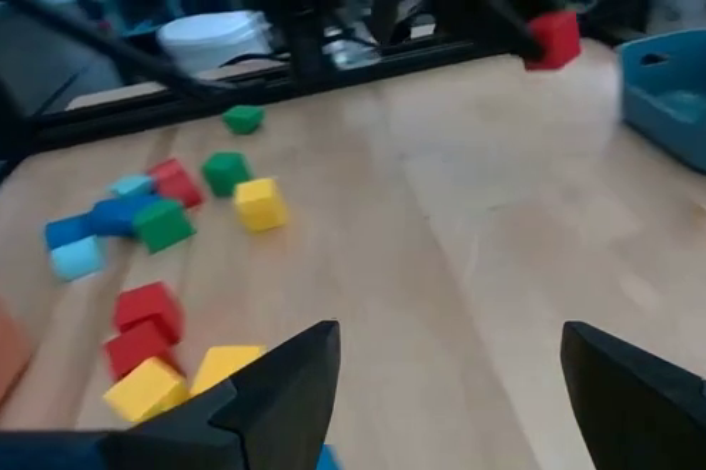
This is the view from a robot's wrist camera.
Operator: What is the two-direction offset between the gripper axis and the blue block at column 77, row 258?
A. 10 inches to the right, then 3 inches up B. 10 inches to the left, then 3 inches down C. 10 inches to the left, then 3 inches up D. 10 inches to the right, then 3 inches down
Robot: B. 10 inches to the left, then 3 inches down
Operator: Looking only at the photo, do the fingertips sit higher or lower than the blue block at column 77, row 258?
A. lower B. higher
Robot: A. lower
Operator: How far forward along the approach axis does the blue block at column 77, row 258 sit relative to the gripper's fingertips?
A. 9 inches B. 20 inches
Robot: A. 9 inches
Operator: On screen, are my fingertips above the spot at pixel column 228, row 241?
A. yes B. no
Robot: B. no
